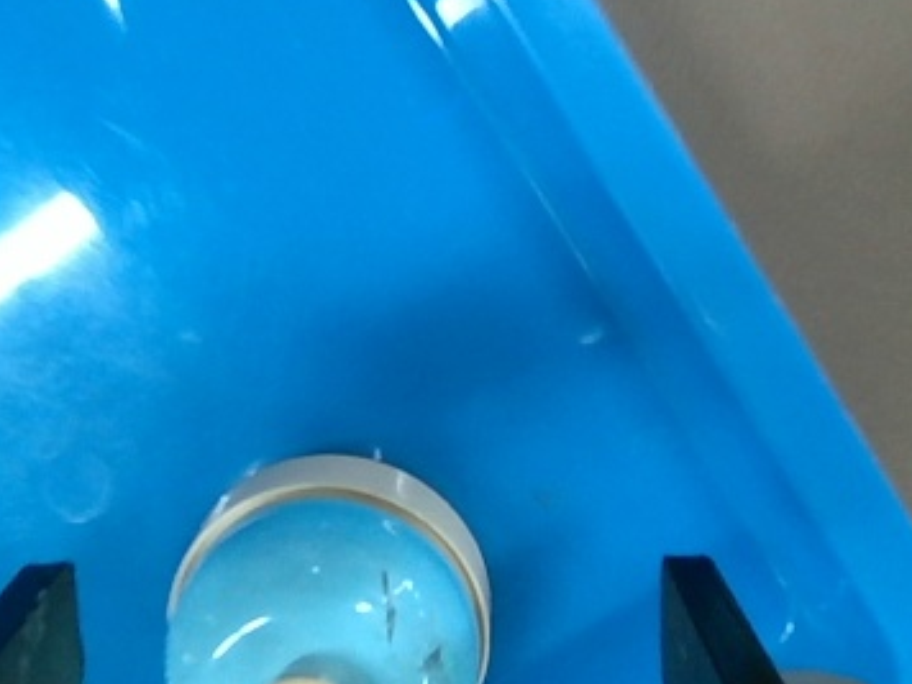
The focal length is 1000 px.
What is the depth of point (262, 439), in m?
0.204
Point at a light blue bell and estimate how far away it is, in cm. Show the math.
Position in the image: (326, 654)
Endpoints: (167, 636), (488, 636)
Apparent span = 488 − 167 = 321 px
Physical span ≈ 5.9 cm
Distance from the camera = focal length × physical span / apparent span = 1000 × 5.9 / 321 = 18.4 cm
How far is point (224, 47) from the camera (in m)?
0.193
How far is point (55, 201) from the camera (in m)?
0.199
